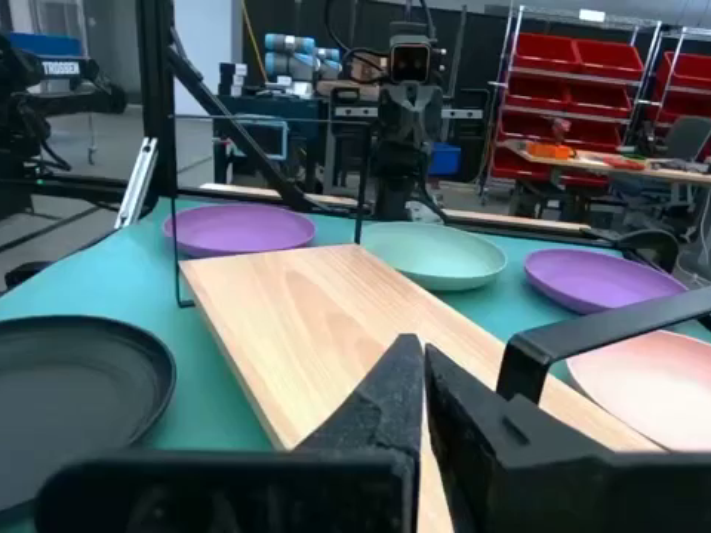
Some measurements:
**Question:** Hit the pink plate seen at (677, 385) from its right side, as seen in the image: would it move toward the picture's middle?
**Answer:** yes

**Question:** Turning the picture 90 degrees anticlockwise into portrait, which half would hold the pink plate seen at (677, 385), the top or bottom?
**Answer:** top

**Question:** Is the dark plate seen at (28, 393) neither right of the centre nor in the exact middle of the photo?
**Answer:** yes

